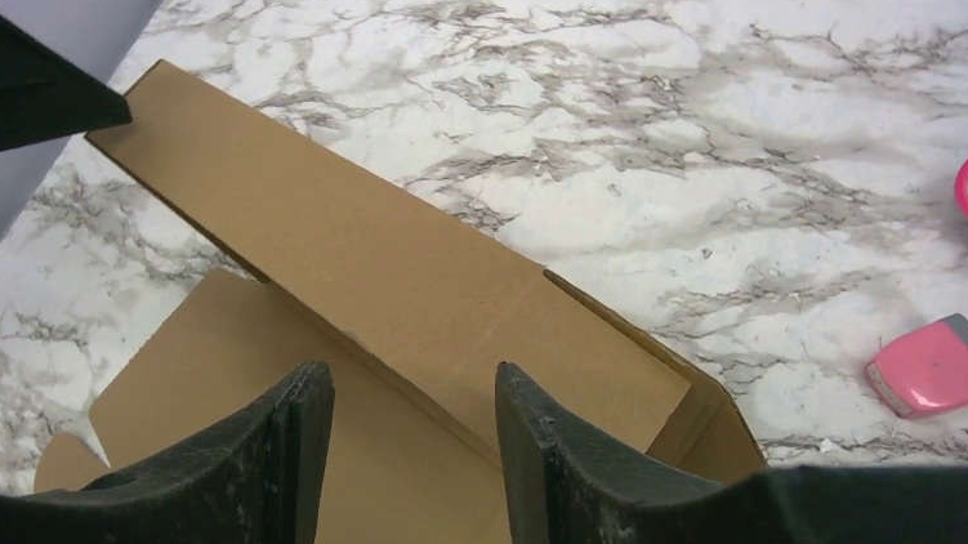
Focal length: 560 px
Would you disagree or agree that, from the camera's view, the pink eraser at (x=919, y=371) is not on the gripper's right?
Disagree.
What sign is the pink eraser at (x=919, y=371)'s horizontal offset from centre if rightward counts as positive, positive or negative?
Positive.
